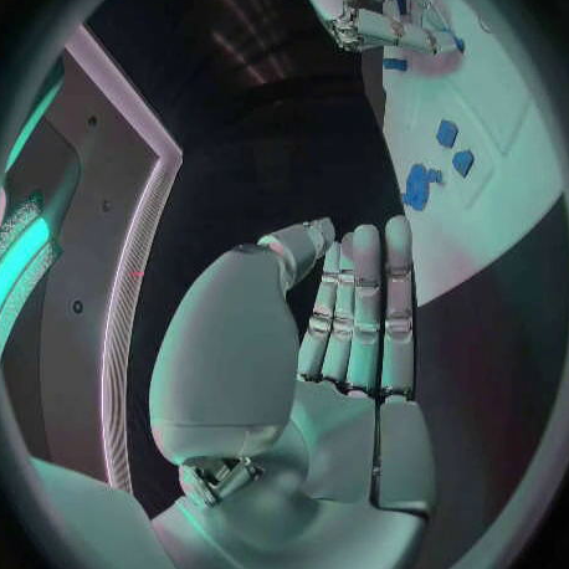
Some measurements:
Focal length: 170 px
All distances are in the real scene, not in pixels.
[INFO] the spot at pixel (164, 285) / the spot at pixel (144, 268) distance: 16.9 inches
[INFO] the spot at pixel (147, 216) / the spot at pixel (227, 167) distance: 37.6 inches
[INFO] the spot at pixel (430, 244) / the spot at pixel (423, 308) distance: 3.7 inches
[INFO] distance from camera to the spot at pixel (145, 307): 44.4 inches
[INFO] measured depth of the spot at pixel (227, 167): 39.9 inches
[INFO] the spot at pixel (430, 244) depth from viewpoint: 7.9 inches
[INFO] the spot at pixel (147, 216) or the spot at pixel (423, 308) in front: The spot at pixel (423, 308)
